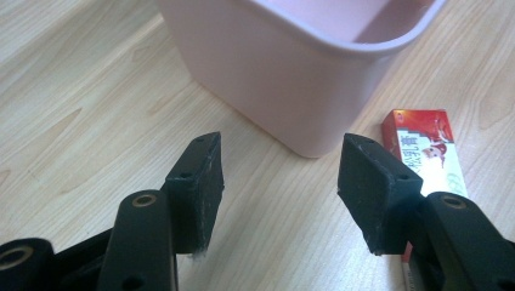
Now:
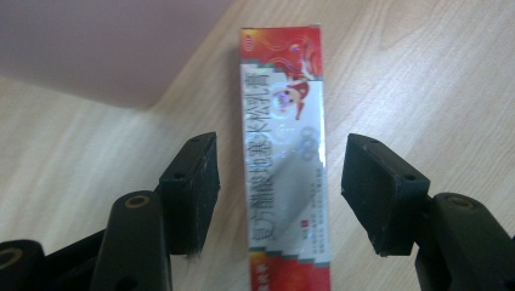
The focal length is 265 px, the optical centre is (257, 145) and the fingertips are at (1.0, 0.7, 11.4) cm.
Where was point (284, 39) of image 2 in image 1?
[424, 116]
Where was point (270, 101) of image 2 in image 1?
[420, 154]
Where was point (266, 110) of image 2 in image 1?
[419, 160]
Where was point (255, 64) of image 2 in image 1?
[406, 131]
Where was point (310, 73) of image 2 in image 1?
[445, 138]
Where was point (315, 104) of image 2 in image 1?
[453, 159]
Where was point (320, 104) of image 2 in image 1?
[456, 159]
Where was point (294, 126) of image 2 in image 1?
[441, 172]
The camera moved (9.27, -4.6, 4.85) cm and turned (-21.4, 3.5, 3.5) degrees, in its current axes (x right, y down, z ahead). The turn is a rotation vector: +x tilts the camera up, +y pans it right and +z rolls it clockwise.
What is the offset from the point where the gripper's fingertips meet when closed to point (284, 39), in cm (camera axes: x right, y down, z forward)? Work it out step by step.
Same point in image 1: (424, 116)
Lens distortion: small
Without the rotation = (424, 116) rotated by (21.4, -3.5, -3.5) degrees = (416, -2)
Shift in x = 416 − 284 = 132 px
Pixels from centre = 416 − 257 = 159 px
Depth = (focal length × move right − pixels from centre × move ahead) ÷ shift = (265 × 9.27 − 159 × 4.85) ÷ 132 = (2456.55 − 771.15) ÷ 132 = 1685.4 ÷ 132 = 12.8 cm
Right of the camera = (x − centre x) × depth ÷ focal length = (284 − 257) × 12.8 ÷ 265 = 1.3 cm
Down from the camera = (y − centre y) × depth ÷ focal length = (39 − 145) × 12.8 ÷ 265 = -5.1 cm
From the fingertips = (right, down, depth) − fingertips = (1.3, -5.1, 12.8) − (1.0, 0.7, 11.4) = (0.3, -5.8, 1.4) cm
Would closing now pinch that exact spot? no
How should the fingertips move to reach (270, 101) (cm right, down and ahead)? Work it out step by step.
Same point in image 1: (420, 154)
Lens distortion: small
Without the rotation = (420, 154) rotated by (21.4, -3.5, -3.5) degrees = (405, 43)
Shift in x = 405 − 270 = 135 px
Pixels from centre = 405 − 257 = 148 px
Depth = (focal length × move right − pixels from centre × move ahead) ÷ shift = (265 × 9.27 − 148 × 4.85) ÷ 135 = (2456.55 − 717.8) ÷ 135 = 1738.75 ÷ 135 = 12.9 cm
Right of the camera = (x − centre x) × depth ÷ focal length = (270 − 257) × 12.9 ÷ 265 = 0.6 cm
Down from the camera = (y − centre y) × depth ÷ focal length = (101 − 145) × 12.9 ÷ 265 = -2.1 cm
From the fingertips = (right, down, depth) − fingertips = (0.6, -2.1, 12.9) − (1.0, 0.7, 11.4) = (-0.4, -2.8, 1.5) cm
Would closing now pinch that exact spot? no
